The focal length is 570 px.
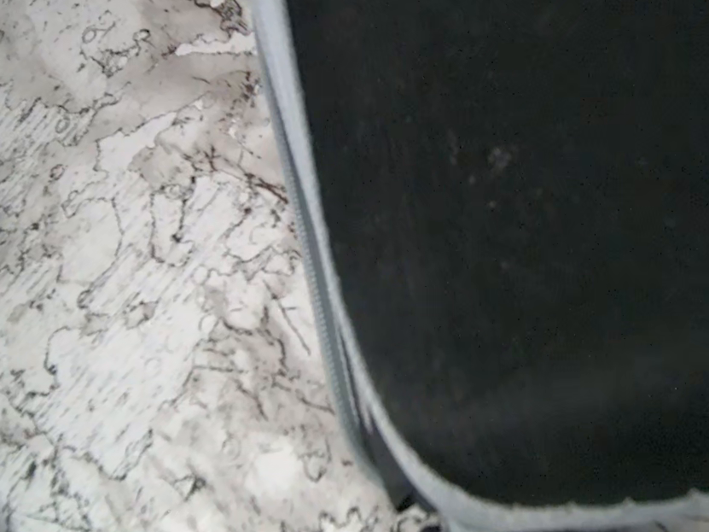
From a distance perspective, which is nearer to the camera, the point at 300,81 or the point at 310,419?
the point at 300,81

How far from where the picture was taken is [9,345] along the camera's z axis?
172 millimetres

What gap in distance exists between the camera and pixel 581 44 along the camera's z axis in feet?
0.277

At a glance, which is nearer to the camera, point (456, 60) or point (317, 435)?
point (456, 60)

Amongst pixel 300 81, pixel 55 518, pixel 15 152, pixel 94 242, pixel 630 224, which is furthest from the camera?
pixel 15 152

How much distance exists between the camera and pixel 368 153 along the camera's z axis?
0.091 m

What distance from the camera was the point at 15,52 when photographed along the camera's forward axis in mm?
216

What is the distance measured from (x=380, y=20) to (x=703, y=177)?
5.7cm

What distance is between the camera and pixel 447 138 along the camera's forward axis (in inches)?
3.41

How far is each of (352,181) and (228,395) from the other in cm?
6.6

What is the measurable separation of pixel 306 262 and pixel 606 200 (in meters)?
0.076

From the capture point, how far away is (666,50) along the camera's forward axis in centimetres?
8.0

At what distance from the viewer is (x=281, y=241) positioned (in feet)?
0.469

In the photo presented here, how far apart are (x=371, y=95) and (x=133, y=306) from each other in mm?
92

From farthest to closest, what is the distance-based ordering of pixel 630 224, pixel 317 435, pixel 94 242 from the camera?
pixel 94 242, pixel 317 435, pixel 630 224

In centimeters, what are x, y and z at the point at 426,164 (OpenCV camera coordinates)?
(1.2, -1.5, 8.7)

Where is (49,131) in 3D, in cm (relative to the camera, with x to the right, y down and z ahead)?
(-9.1, -4.0, 19.4)

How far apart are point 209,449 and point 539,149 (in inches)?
3.75

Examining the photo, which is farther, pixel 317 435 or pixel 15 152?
pixel 15 152

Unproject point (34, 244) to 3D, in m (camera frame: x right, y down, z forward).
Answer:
(-0.088, -0.006, 0.181)

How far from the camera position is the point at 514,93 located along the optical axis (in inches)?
3.34

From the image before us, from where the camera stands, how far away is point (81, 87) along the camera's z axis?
195 millimetres

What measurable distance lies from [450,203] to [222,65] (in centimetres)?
11.1
